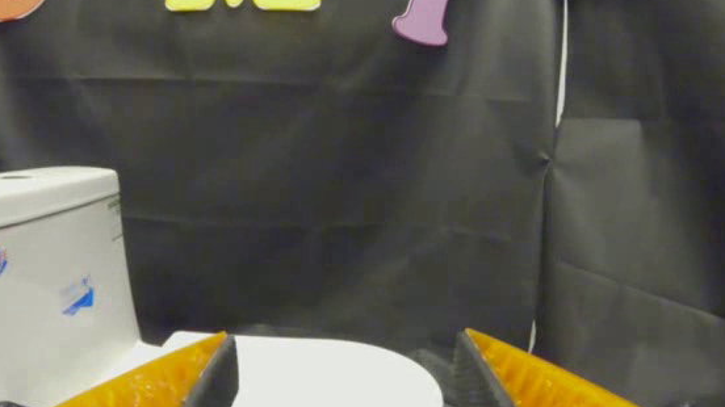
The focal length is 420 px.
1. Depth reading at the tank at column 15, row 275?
about 34.6 cm
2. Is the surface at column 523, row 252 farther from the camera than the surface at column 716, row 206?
yes
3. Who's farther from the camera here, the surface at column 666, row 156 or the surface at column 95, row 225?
the surface at column 666, row 156
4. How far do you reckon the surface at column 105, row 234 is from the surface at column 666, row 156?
about 98.3 cm
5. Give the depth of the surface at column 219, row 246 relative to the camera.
about 109.2 cm
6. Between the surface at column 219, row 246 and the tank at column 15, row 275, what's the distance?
about 74.6 cm
